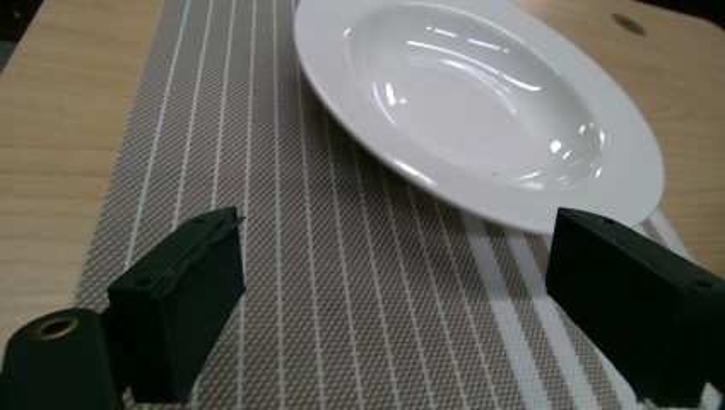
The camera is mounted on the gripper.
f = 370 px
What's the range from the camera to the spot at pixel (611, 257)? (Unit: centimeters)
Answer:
Around 7.1cm
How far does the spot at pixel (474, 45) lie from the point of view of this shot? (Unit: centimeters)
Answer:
Around 25.8cm
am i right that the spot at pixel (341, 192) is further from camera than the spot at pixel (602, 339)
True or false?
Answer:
True
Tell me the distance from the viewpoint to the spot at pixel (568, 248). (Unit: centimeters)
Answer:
Around 8.2cm
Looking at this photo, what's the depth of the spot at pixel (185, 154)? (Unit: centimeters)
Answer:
Around 15.8cm
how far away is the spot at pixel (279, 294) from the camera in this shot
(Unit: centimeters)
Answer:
Around 13.5cm
